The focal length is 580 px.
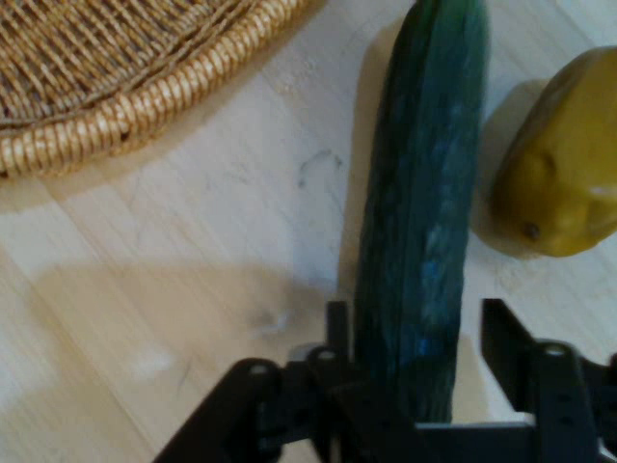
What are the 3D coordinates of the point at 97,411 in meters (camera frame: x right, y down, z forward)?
(-0.075, 0.064, 0.208)

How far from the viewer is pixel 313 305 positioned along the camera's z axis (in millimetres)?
230

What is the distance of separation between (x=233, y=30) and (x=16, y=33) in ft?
0.282

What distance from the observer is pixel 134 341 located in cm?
21.6

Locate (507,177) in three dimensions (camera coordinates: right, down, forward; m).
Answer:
(0.074, -0.020, 0.218)

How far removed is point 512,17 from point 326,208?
130mm

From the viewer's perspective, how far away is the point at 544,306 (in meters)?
0.244

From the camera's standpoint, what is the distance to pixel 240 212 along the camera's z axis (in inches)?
9.28

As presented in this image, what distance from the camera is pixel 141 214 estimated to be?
0.753 ft

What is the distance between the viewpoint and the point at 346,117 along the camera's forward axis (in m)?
0.253

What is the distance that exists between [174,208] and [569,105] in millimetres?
151

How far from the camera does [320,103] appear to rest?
0.830ft

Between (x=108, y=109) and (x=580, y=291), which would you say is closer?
(x=108, y=109)

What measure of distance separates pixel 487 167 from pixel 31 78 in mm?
188

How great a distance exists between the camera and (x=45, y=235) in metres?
0.222

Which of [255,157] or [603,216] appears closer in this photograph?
[603,216]

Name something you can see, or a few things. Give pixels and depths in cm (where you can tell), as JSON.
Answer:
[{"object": "board", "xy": [146, 288], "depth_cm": 22.2}, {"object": "cucumber", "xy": [424, 193]}]
